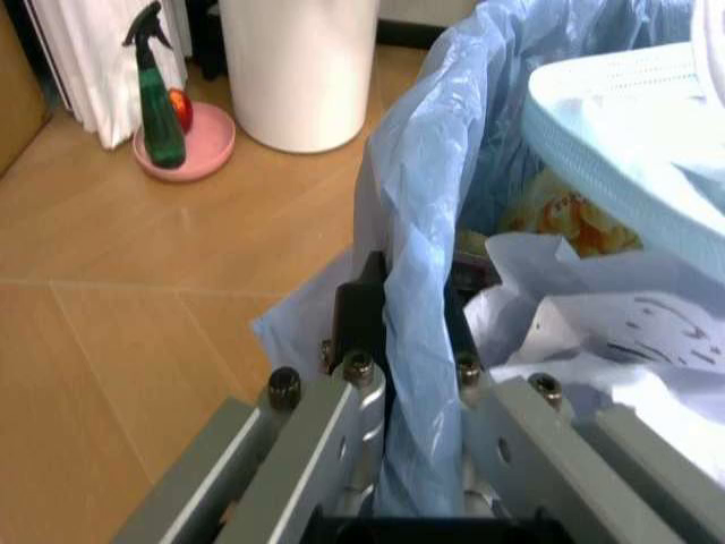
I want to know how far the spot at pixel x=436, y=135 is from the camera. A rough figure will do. 4 inches
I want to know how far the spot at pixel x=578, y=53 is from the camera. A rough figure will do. 6 inches
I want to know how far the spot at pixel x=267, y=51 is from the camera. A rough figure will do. 28 inches
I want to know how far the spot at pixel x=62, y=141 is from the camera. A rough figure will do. 31 inches
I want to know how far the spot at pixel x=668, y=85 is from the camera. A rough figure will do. 5 inches
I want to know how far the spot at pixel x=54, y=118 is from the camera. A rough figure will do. 32 inches
